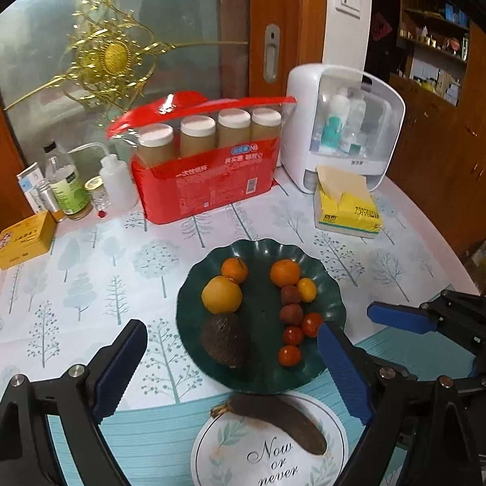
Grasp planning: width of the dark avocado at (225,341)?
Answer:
Around 5.8 cm.
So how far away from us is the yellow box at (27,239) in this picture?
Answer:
Around 37.5 cm.
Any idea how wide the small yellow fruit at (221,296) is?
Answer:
Around 5.2 cm.
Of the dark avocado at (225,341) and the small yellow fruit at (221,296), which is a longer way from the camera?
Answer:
The small yellow fruit.
